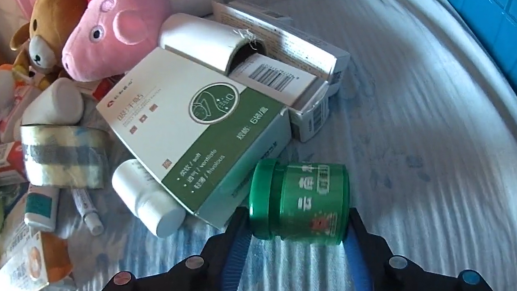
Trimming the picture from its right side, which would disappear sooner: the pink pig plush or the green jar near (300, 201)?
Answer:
the green jar
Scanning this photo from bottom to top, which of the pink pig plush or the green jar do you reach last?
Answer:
the pink pig plush
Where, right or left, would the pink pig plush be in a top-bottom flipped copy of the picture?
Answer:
left
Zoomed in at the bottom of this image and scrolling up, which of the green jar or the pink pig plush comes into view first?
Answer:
the green jar
